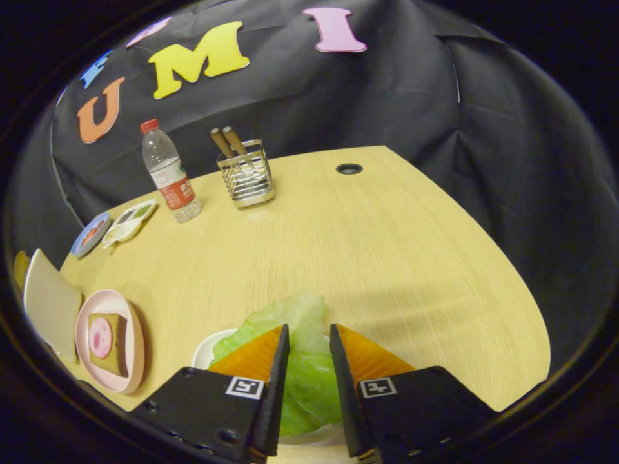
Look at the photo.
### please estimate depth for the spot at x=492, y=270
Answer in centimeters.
18.3

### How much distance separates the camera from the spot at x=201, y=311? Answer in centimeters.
20.3

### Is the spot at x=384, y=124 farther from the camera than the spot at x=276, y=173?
yes

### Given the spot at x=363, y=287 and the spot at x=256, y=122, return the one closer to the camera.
spot at x=363, y=287

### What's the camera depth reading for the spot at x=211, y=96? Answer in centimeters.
47.5

